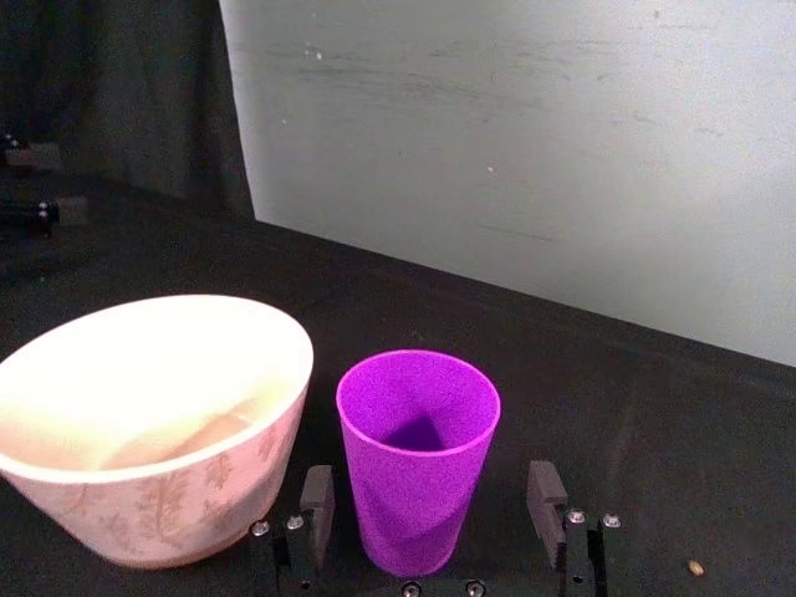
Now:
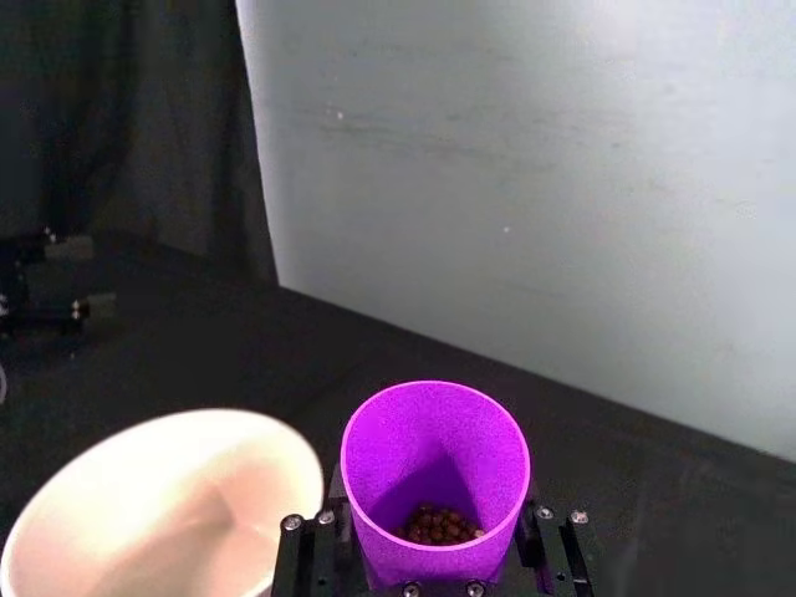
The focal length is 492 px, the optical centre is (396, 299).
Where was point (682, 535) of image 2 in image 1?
[673, 423]
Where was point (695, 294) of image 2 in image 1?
[679, 229]
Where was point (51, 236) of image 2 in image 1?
[13, 141]
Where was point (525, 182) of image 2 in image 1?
[509, 119]
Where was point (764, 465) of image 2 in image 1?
[750, 366]
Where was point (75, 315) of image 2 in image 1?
[42, 214]
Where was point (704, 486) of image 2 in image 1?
[693, 384]
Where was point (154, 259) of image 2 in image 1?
[126, 198]
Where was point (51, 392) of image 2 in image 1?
[16, 312]
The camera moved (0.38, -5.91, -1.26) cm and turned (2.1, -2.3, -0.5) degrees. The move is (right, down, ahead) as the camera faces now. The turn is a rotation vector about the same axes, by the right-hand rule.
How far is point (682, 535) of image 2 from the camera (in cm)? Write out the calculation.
Same point in image 1: (673, 423)
Lens distortion: small
Corrected for the turn = (673, 423) rotated by (-2.1, 2.3, 0.5) degrees = (701, 448)
Parallax in y = 448 - 535 = -87 px
Pixels from centre = 448 - 299 = 149 px
Depth = (focal length * move down - pixels from centre * move ahead) / parallax = (492 * (-5.91) - 149 * (-1.26)) / (-87) = (-2907.72 - (-187.74)) / (-87) = -2719.98 / (-87) = 31.3 cm
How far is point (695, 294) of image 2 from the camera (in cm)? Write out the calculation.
Same point in image 1: (679, 229)
Lens distortion: small
Corrected for the turn = (679, 229) rotated by (-2.1, 2.3, 0.5) degrees = (705, 248)
Parallax in y = 248 - 294 = -46 px
Pixels from centre = 248 - 299 = -51 px
Depth = (focal length * move down - pixels from centre * move ahead) / parallax = (492 * (-5.91) - (-51) * (-1.26)) / (-46) = (-2907.72 - 64.26) / (-46) = -2971.98 / (-46) = 64.6 cm
